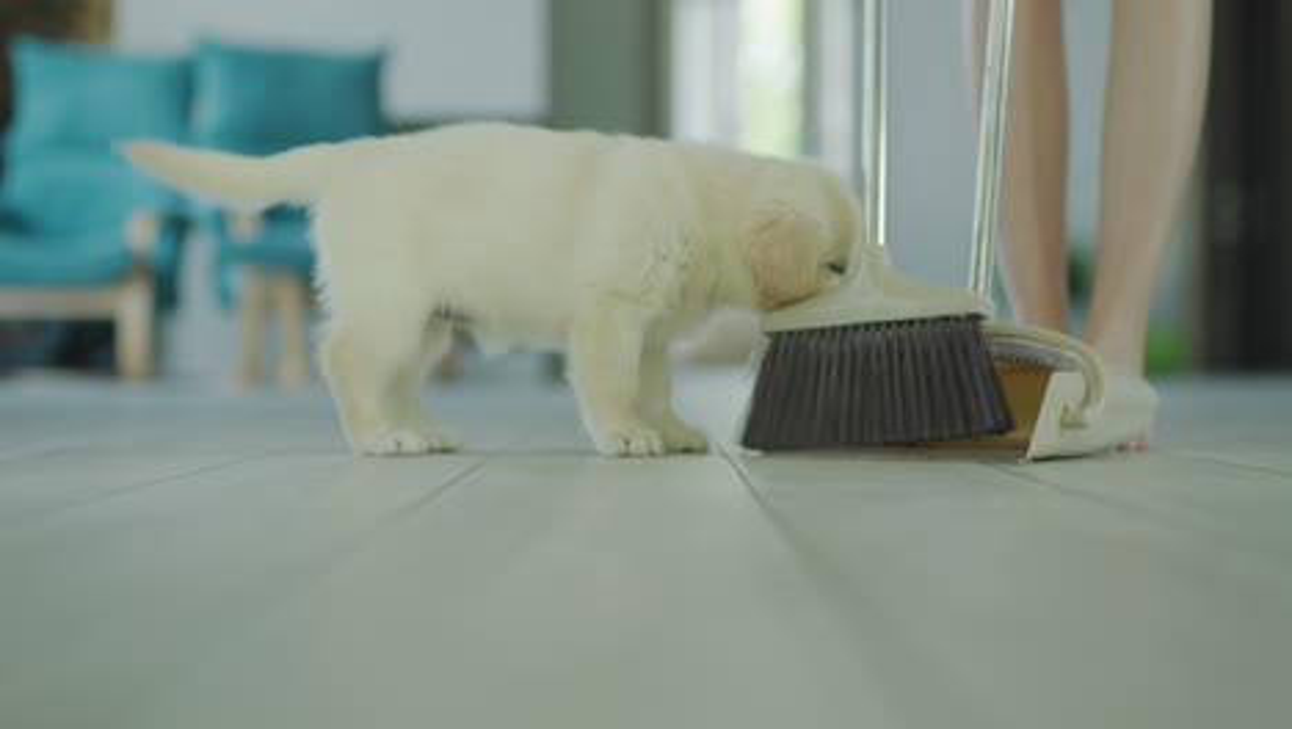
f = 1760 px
Q: Quick one: depth of the black broom bristles? I need it in metres.
A: 1.60
Q: Quick one: depth of the white dustpan at (1061, 396)? I need it in metres.
A: 1.59
Q: Quick one: depth of the blue armchair at (266, 128)? I need it in metres.
A: 4.18
Q: Quick one: depth of the spot at pixel (796, 208)? I need it in metres.
A: 1.67
Q: Quick one: depth of the spot at pixel (484, 81)? I need it in metres.
A: 4.96
Q: Quick one: depth of the spot at pixel (506, 103)? I need it in metres.
A: 4.94
